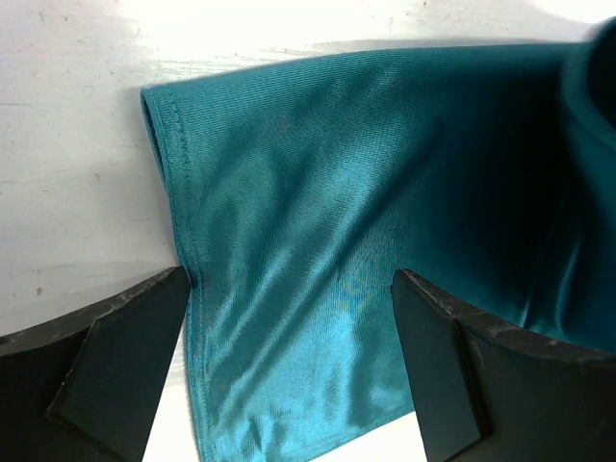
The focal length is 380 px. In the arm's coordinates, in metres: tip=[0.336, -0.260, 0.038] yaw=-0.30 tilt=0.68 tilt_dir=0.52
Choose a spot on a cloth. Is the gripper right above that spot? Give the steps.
Cloth: at (456, 166)
Spot straight below the gripper: (269, 259)
Gap right in the image ≈ 0.103 m
Gap up in the image ≈ 0.031 m
Image right, in the arm's axes = (cos(yaw), sin(yaw)) = (cos(-0.30), sin(-0.30)) = (0.955, -0.296)
Image up, in the arm's axes = (-sin(yaw), cos(yaw)) = (0.296, 0.955)
Move = gap right × image right + gap up × image up = 0.103 × (0.955, -0.296) + 0.031 × (0.296, 0.955) = (0.108, -0.001) m
New position = tip + move = (0.336, -0.260) + (0.108, -0.001) = (0.444, -0.261) m
Length of the move = √(0.108² + (-0.001)²) = 0.108 m
Lined up (within 0.02 m)? 0.108 ≥ 0.02, so no
